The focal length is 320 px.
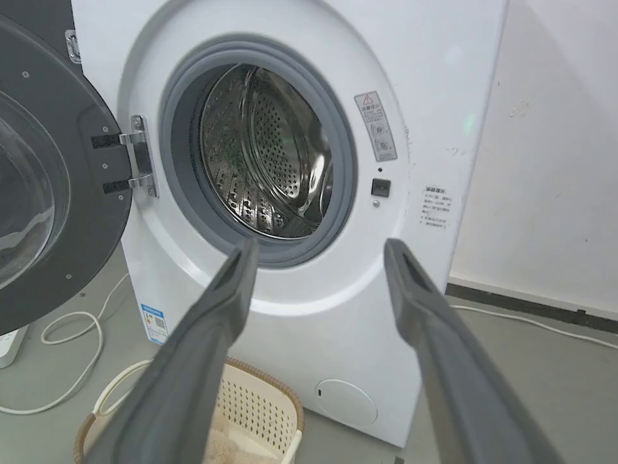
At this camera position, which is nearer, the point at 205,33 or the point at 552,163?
the point at 205,33

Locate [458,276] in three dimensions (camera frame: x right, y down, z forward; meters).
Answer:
(0.441, 0.130, 0.931)

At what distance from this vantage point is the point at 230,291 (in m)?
0.087

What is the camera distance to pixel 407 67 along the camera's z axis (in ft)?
1.023

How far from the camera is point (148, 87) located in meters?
0.485

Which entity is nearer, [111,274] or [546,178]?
[546,178]

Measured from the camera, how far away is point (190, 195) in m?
0.554

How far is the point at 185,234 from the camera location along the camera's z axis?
0.576 m

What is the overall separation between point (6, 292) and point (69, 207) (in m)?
0.157

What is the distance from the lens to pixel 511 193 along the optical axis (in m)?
0.794

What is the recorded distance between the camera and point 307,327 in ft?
1.676

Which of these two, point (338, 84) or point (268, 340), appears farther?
point (268, 340)

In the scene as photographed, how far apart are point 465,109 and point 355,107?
0.393ft

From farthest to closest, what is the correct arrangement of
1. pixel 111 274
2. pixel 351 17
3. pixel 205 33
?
pixel 111 274
pixel 205 33
pixel 351 17

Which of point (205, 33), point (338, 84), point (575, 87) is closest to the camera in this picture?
point (338, 84)

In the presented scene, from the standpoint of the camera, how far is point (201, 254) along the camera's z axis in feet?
1.900

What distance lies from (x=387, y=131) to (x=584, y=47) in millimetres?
618

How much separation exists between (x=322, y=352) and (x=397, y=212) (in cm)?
27.1

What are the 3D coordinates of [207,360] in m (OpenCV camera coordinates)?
(-0.023, 0.029, 0.072)

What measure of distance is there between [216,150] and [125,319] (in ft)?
1.848

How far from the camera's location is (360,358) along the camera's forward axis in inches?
19.35

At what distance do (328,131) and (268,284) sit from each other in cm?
27.4

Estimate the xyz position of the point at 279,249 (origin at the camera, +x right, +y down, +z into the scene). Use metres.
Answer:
(-0.049, 0.028, 0.516)
